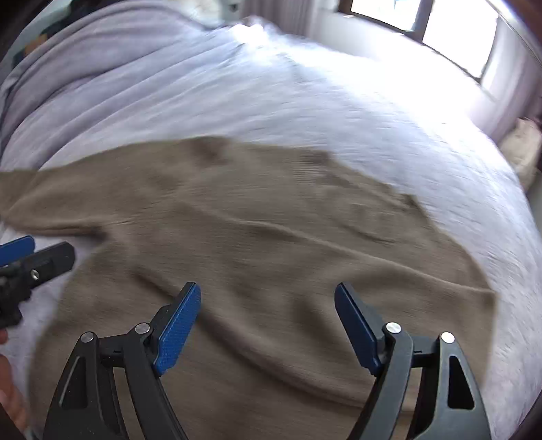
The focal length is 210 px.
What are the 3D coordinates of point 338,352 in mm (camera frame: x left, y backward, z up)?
(-46, -117, -89)

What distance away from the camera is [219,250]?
0.506 ft

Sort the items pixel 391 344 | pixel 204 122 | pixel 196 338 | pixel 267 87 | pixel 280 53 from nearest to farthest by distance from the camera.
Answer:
pixel 391 344 < pixel 196 338 < pixel 204 122 < pixel 267 87 < pixel 280 53

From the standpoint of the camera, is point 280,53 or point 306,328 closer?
point 306,328

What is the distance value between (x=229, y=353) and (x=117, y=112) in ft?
1.448

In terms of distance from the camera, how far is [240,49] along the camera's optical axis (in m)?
0.580

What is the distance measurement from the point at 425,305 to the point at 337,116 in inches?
12.05

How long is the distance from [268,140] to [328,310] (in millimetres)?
212

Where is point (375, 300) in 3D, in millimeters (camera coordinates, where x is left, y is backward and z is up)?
(-81, -140, -61)

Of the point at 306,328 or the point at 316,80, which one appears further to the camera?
the point at 316,80

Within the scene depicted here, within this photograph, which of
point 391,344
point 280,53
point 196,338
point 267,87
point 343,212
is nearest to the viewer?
point 391,344

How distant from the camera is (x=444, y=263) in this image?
6.55 inches

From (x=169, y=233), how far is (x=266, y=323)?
0.335 ft

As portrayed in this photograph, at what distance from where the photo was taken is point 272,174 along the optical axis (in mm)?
207

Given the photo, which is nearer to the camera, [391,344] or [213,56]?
[391,344]

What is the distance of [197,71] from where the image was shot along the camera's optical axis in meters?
0.443

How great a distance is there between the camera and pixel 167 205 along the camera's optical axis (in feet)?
0.559

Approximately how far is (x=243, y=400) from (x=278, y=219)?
13.8cm

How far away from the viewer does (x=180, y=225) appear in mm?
160

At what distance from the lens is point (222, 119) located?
0.287 metres

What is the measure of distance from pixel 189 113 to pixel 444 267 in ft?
1.321

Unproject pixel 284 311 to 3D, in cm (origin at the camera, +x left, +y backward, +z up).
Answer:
(-0.9, -13.3, -6.1)

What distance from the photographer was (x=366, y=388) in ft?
0.321
